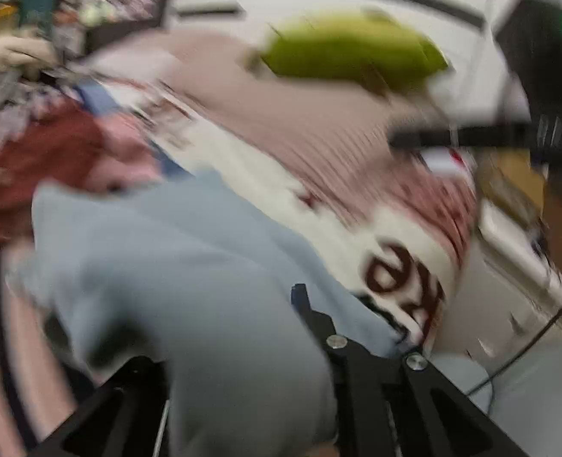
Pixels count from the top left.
(1) Measure the straight-line distance from point (502, 210) to point (128, 95). Answer in mm. Answer in a sentence.
Solution: The distance is about 975 millimetres.
(2) What's farther from the viewpoint: point (300, 173) or point (227, 219)? Answer in a sentence.
Solution: Point (300, 173) is further away.
(3) What is the distance between the camera and point (330, 294), in mm? Answer in a sentence.
Solution: The camera is 193 millimetres from point (330, 294).
(4) Depth reading at point (191, 220), in mm? Tell me briefly.
Solution: Roughly 220 millimetres.
(5) Estimate how far from the lens point (502, 210) is. Answer in mm. Tell me briefly.
Solution: Approximately 410 millimetres.
(6) For this image, is point (128, 95) less than 300 millimetres away from the camera?
Solution: No.
(7) Report the depth value at point (284, 257). Answer in mm. Tell me briefly.
Solution: Looks like 206 millimetres.
